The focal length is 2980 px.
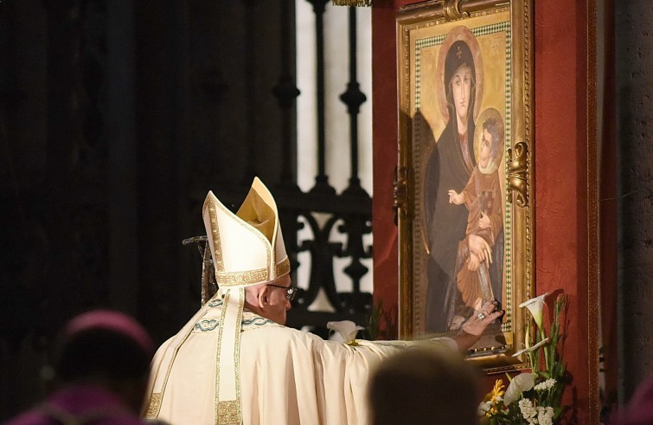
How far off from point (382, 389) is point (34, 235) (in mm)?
12789

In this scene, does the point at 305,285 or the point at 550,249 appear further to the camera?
the point at 305,285

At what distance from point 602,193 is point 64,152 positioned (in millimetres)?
6070

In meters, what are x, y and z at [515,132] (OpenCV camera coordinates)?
(0.85, -0.36, 13.48)

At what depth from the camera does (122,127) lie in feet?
63.5

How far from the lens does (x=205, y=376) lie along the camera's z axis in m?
13.1

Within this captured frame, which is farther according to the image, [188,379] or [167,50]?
[167,50]

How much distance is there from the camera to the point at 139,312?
62.0 ft

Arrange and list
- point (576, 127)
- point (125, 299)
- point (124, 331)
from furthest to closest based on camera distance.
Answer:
point (125, 299), point (576, 127), point (124, 331)

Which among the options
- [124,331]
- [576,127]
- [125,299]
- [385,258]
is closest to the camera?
[124,331]

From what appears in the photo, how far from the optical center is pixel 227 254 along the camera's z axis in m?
13.3

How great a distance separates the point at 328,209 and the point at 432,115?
6.18 meters

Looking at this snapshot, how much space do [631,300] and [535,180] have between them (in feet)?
2.50

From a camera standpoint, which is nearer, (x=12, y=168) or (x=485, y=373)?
(x=485, y=373)

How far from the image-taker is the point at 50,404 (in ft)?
21.5

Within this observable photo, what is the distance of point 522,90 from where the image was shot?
13424 millimetres

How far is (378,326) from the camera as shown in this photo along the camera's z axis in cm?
1532

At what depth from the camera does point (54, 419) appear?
21.2 feet

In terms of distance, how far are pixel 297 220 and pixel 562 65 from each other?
298 inches

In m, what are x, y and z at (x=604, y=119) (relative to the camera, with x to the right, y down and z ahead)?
(1.31, -0.44, 13.96)

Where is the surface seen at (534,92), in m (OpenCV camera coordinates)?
(0.93, -0.54, 13.38)

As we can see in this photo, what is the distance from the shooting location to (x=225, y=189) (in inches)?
787

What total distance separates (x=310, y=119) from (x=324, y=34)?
65 centimetres
